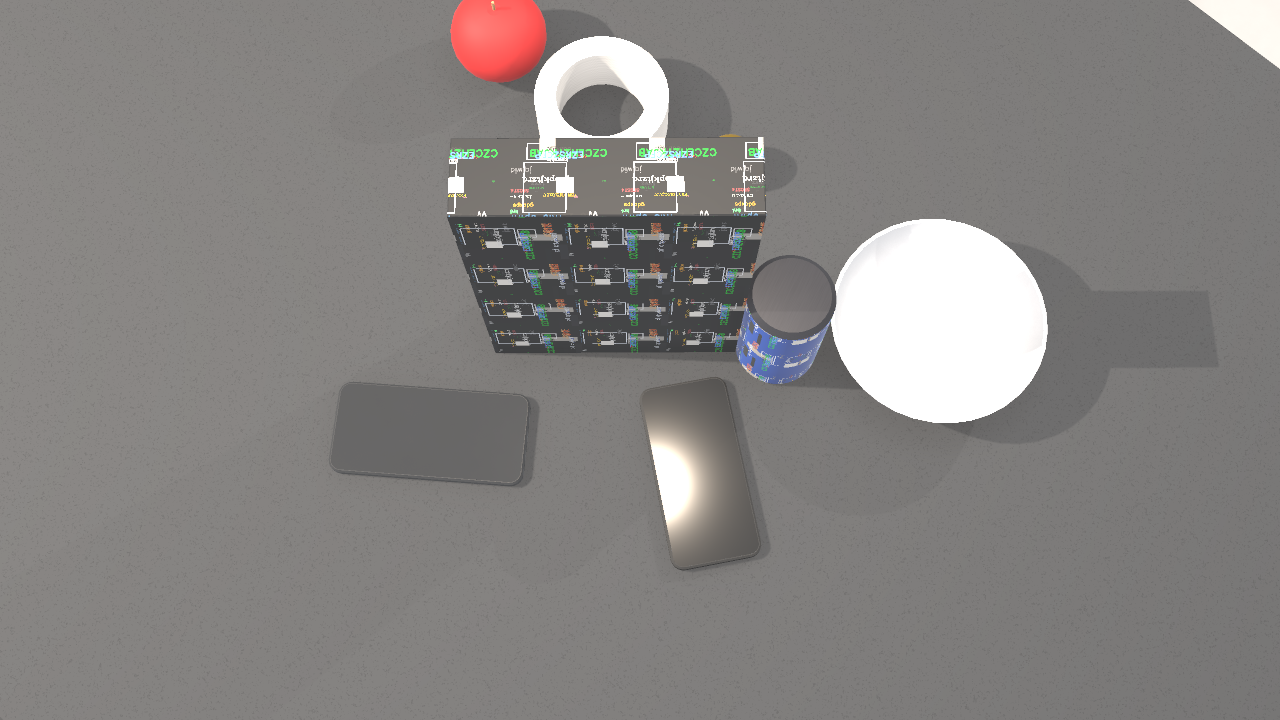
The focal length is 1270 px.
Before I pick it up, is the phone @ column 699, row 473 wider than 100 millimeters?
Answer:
no
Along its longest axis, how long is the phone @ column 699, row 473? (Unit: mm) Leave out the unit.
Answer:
147
